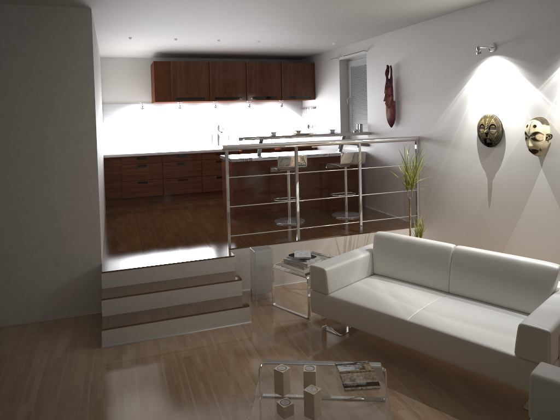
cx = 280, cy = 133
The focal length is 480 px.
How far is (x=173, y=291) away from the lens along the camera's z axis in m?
4.18

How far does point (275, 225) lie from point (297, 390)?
3.17 meters

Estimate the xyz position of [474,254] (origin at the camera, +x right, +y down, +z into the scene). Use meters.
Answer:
(1.46, 0.91, 3.58)

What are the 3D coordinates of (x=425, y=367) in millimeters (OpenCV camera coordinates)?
(1021, 1638, 3355)

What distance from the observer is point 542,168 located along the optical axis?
3.98m

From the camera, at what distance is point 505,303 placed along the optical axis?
336 cm

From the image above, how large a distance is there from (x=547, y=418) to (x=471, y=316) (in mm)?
1095

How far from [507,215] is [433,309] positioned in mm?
1494

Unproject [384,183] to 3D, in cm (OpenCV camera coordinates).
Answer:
(138, 66, 633)

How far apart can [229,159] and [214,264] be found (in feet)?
6.18

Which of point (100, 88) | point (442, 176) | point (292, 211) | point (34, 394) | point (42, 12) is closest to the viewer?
point (34, 394)

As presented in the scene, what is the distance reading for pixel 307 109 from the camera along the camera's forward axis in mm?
8701

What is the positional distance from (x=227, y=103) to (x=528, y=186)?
5400mm

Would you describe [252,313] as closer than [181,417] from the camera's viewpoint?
No

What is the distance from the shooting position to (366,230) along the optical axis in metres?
5.45

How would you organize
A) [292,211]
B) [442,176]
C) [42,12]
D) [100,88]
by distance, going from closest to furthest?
[42,12], [442,176], [292,211], [100,88]

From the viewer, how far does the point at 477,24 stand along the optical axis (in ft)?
15.1

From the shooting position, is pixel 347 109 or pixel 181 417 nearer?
pixel 181 417

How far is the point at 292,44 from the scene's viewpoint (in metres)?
6.87

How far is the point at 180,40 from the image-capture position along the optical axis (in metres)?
6.27

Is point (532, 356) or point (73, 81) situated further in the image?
point (73, 81)

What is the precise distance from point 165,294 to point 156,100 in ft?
12.9

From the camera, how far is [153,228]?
582 cm
